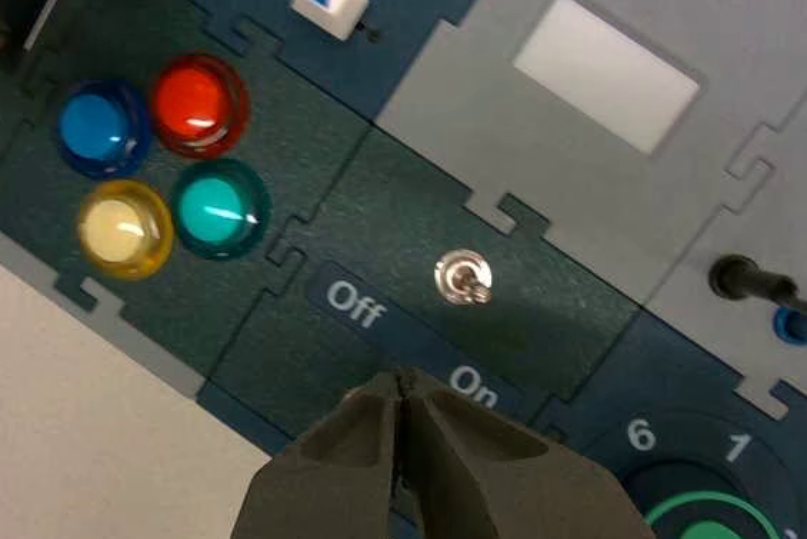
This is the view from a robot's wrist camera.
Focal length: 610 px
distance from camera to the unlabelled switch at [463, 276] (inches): 7.6
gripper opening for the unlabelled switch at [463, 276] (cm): 1.8
